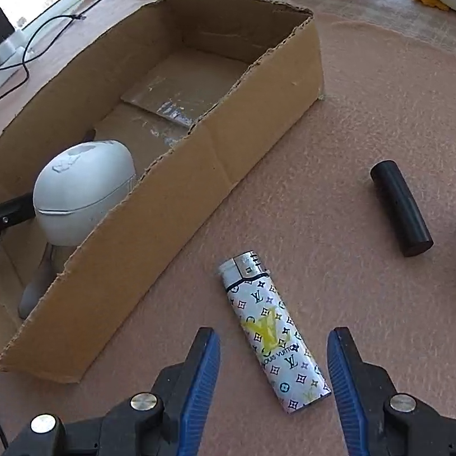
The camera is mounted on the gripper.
Question: Before I do anything, I need to know how wide the patterned lighter at (285, 357) is. In centimeters, please. Roughly is fine.
Answer: Around 2 centimetres

Question: distance from camera to the black cylinder at (403, 211), in centimeters? Roughly is fine.
Answer: Around 16 centimetres

Question: If I'm looking through this camera, how far away is the patterned lighter at (285, 357), in centimeters? Roughly is fine.
Answer: Around 15 centimetres

